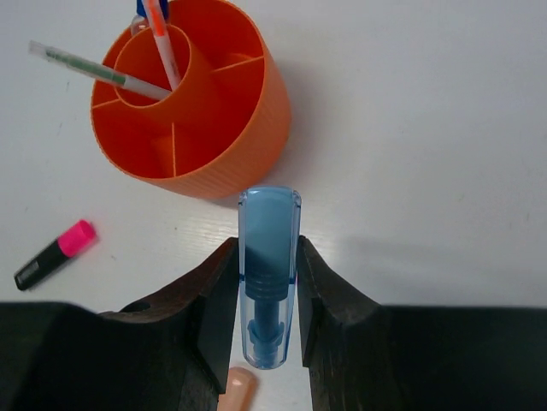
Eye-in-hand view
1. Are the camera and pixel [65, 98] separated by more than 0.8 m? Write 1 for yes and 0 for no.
0
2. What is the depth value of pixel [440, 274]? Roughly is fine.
0.26 m
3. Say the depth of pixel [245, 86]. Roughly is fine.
0.25 m
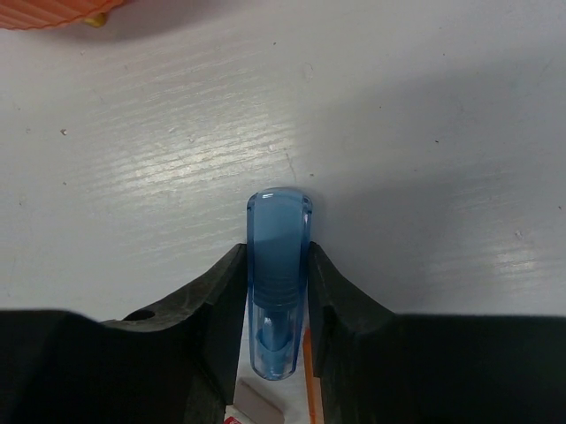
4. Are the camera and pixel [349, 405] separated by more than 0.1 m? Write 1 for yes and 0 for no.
0
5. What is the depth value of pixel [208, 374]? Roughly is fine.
0.08 m
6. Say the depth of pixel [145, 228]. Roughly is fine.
0.16 m
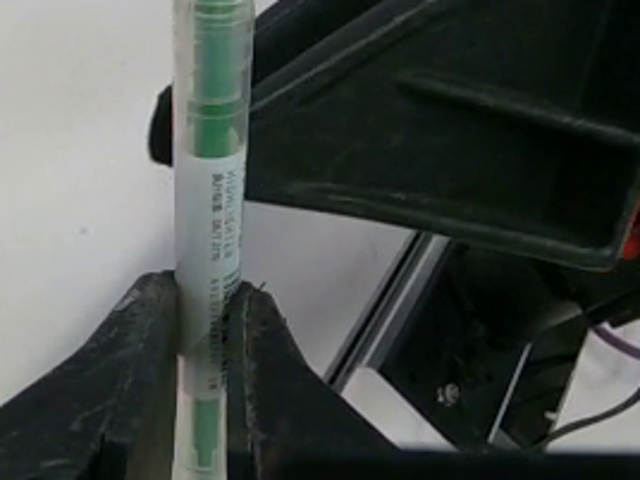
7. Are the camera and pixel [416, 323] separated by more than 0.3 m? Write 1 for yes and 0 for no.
1
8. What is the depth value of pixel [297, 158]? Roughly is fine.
0.15 m
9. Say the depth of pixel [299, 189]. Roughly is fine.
0.15 m
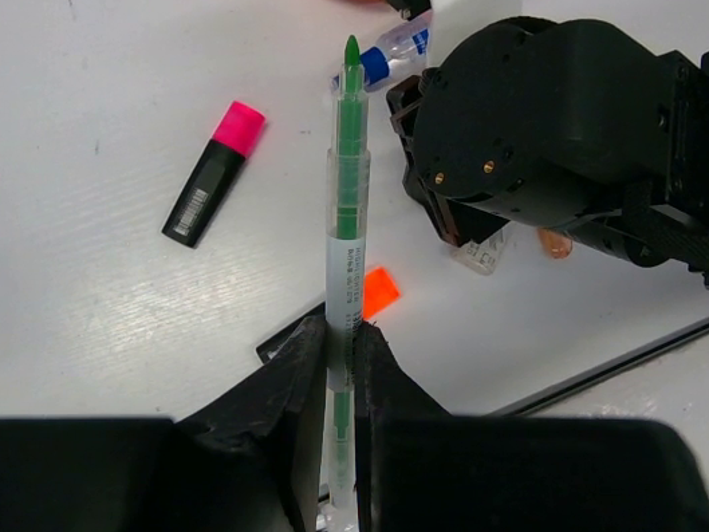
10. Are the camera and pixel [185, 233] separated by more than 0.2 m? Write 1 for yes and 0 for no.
1
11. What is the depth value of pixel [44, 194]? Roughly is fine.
0.35 m
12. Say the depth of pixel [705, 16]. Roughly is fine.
0.44 m
